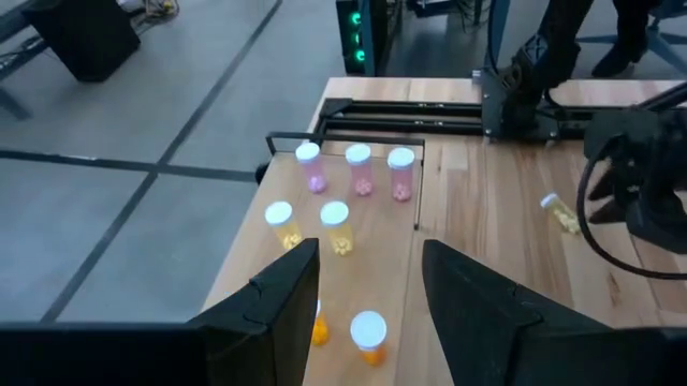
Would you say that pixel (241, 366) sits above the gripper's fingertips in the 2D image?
no
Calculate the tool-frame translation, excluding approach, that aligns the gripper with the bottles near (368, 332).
right: 0.6 centimetres, down: 12.2 centimetres
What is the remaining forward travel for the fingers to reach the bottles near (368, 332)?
10.5 centimetres
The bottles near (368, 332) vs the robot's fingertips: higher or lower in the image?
lower
